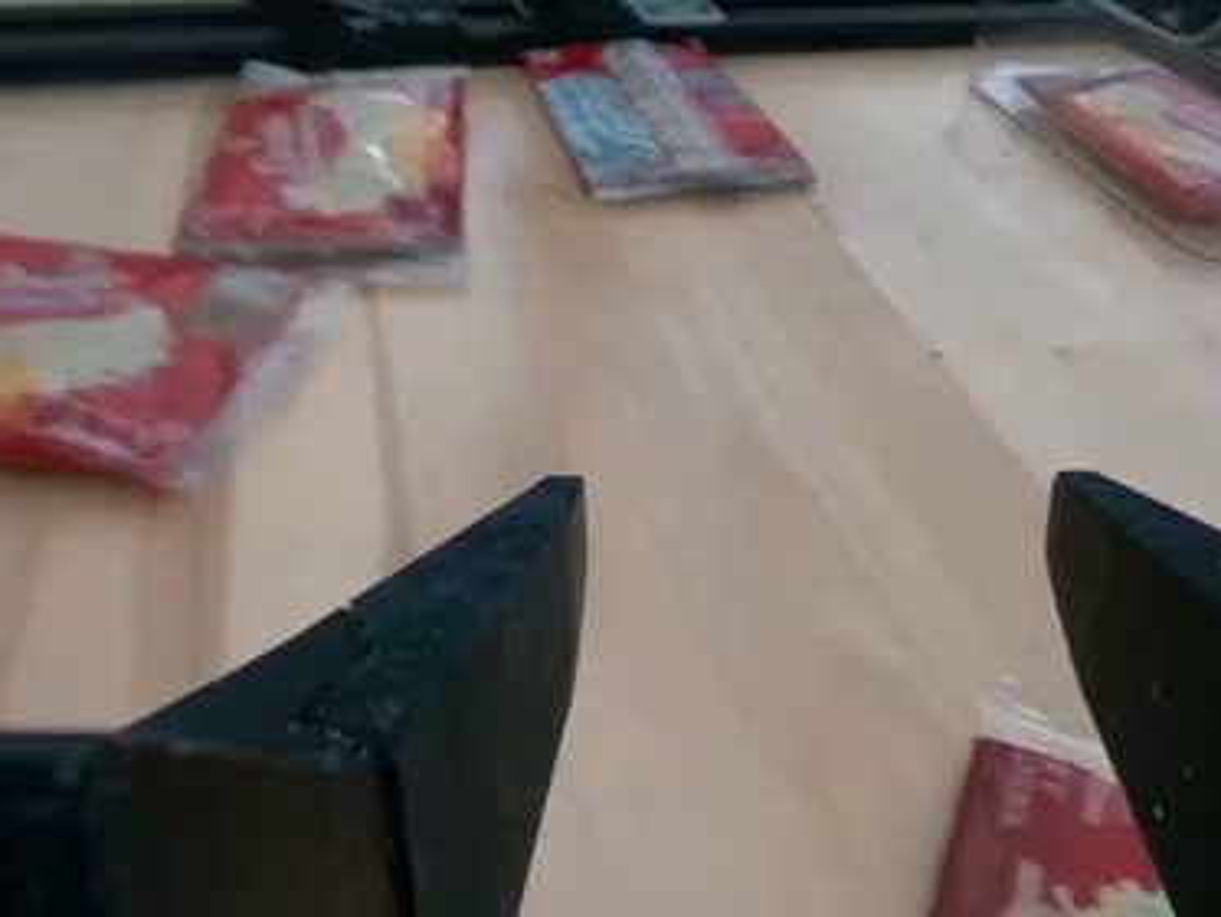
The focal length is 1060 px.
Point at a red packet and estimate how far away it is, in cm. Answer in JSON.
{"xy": [338, 149], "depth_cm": 43.9}
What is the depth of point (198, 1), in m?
0.554
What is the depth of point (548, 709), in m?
0.091
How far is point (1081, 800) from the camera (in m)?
0.224
